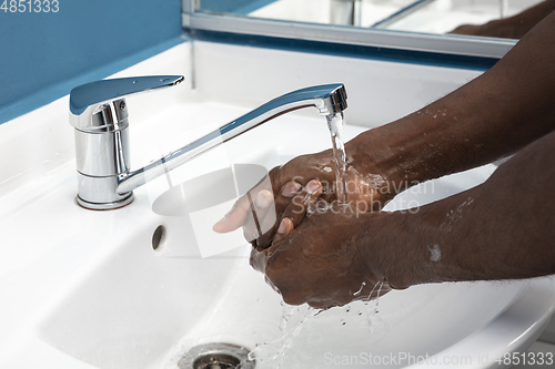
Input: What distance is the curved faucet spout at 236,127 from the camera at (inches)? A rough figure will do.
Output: about 28 in
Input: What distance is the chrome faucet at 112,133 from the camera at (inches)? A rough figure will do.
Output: about 29 in
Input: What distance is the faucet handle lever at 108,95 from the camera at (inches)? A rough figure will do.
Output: about 28 in
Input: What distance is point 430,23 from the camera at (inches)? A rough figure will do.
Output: about 39 in
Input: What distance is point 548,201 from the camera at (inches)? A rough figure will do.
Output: about 23 in
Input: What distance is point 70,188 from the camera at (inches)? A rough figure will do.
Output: about 32 in
